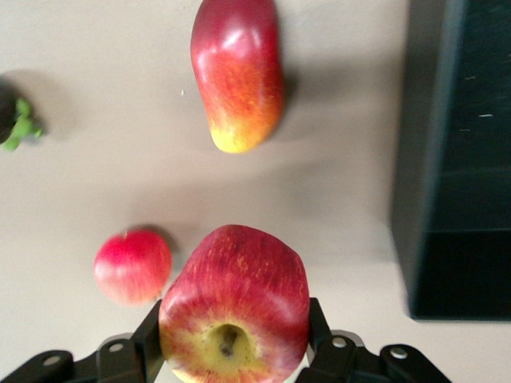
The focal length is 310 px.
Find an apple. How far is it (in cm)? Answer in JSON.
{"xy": [233, 321], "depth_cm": 12.2}
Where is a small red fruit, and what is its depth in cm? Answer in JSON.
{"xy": [133, 261], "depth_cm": 30.4}
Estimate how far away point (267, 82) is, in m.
0.207
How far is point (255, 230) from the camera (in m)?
0.160
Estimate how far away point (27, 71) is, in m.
0.273
